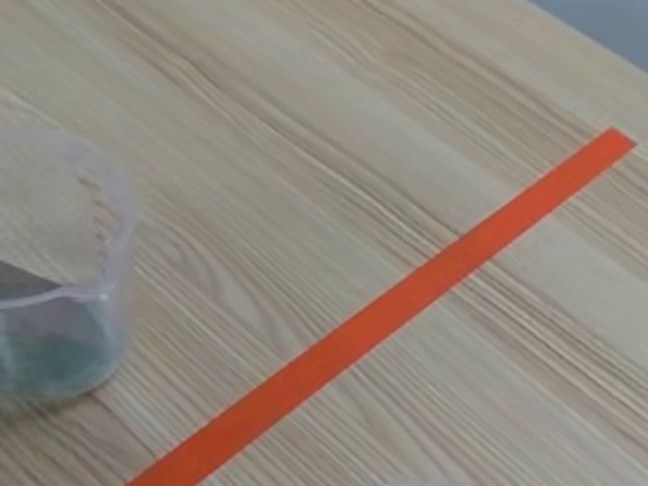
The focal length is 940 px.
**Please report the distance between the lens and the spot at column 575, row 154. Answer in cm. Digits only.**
54.0

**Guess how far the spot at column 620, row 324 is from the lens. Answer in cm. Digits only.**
45.8

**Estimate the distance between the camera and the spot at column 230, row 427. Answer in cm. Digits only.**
40.9

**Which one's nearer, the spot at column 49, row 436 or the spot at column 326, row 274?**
spot at column 49, row 436

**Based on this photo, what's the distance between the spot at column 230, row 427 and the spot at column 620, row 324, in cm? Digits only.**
19.9

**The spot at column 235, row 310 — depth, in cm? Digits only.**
45.4

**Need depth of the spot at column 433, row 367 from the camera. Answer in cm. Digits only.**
43.6

